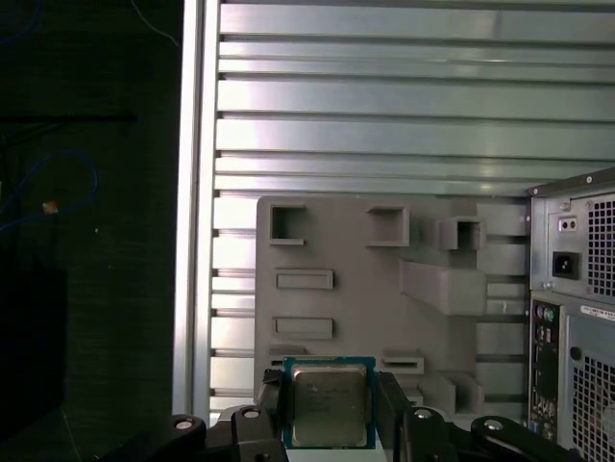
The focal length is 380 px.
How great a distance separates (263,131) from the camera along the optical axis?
38.4cm

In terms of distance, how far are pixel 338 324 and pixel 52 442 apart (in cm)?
135.2

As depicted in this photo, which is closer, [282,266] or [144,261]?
[282,266]

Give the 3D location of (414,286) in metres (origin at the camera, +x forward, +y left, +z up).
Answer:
(0.330, -0.093, -0.044)

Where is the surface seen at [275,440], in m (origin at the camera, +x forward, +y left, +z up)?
(0.093, 0.008, -0.050)

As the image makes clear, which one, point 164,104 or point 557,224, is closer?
point 557,224

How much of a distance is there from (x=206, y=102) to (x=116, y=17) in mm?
1180

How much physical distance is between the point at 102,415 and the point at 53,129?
953mm

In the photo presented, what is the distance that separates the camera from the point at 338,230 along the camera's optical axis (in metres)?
0.375

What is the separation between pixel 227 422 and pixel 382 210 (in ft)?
0.880

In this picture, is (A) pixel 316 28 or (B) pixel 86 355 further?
(B) pixel 86 355

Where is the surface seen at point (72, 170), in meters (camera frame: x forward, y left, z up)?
(1.245, 0.778, 0.214)

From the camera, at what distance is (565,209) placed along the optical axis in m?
0.341

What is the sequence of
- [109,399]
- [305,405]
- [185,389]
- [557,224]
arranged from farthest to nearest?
[109,399]
[185,389]
[557,224]
[305,405]

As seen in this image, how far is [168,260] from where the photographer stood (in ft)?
4.044

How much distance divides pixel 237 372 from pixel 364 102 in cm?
30.0

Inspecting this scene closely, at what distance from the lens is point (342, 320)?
1.224 feet

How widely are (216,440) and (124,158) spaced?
1.315 m

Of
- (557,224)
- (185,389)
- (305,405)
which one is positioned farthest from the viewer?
(185,389)

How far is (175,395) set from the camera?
1.238ft

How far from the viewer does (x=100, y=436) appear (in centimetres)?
122.5

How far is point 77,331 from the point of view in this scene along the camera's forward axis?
4.034ft

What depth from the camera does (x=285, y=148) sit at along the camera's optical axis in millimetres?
384
